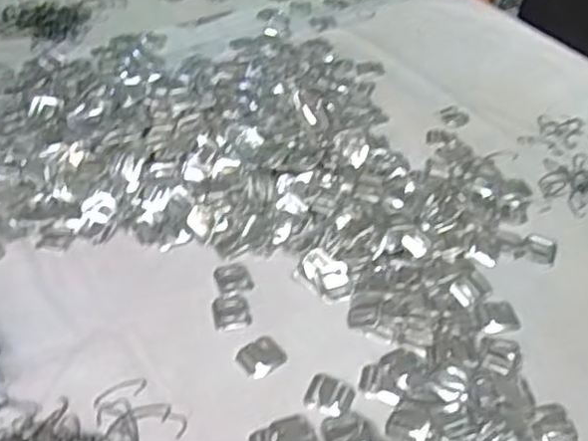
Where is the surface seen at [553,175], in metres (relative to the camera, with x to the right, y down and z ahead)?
(0.288, -0.050, 0.778)

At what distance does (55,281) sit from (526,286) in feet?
1.424

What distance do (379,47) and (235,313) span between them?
495mm

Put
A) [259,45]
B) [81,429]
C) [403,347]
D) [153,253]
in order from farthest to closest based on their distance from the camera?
1. [259,45]
2. [153,253]
3. [403,347]
4. [81,429]

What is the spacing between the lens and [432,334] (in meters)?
0.602

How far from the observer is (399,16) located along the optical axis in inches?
41.31

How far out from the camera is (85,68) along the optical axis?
34.54 inches

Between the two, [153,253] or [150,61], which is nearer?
[153,253]

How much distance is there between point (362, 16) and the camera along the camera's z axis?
1.039 metres

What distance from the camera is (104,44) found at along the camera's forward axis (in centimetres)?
94.1

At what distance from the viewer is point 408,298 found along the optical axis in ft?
2.060

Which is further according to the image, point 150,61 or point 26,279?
point 150,61

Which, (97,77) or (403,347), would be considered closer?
(403,347)

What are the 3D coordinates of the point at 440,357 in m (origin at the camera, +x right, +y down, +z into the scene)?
(0.120, 0.113, 0.583)

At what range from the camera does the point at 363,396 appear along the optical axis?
1.849 feet

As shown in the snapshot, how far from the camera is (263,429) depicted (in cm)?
53.0

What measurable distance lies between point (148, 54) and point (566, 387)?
2.130 feet

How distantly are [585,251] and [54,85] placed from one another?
63.5 centimetres

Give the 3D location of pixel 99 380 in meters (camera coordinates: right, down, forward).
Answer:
(-0.155, 0.127, 0.559)

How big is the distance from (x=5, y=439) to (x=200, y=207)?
27.7cm

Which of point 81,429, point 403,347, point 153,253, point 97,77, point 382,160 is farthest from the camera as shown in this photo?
point 97,77

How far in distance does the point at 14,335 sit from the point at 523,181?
537mm

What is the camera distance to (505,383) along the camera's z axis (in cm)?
57.0
